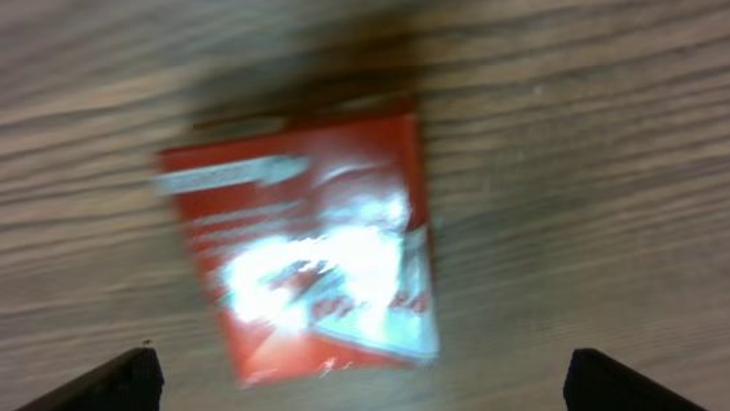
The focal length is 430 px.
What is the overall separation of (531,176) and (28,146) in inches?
6.50

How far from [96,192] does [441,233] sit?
0.396 feet

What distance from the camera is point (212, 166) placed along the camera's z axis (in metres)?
0.109

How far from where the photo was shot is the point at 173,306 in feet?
0.549

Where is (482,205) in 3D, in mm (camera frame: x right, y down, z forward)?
(41, 0, 148)

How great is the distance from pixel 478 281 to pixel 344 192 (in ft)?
0.258

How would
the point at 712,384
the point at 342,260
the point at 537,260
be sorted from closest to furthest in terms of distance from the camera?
1. the point at 342,260
2. the point at 537,260
3. the point at 712,384

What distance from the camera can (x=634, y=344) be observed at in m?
0.182

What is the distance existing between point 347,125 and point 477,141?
0.168 ft

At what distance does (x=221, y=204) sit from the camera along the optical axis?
0.113 m

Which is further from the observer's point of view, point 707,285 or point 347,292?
point 707,285

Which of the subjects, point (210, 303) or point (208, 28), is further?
point (210, 303)

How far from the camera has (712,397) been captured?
0.198m

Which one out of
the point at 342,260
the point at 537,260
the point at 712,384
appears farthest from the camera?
the point at 712,384

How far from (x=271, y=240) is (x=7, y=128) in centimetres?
9.5

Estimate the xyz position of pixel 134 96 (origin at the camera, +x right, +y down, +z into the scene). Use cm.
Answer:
(-7.0, -3.3, 12.9)

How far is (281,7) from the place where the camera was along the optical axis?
0.118 m

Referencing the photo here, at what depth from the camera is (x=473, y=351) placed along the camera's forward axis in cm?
18.1

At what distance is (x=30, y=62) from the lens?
12.3 cm

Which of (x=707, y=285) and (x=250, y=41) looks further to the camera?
(x=707, y=285)

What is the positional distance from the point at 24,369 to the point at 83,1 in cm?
16.3

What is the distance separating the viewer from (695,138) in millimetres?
138

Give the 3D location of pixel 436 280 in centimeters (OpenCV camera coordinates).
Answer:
(2.7, 2.9, 16.3)
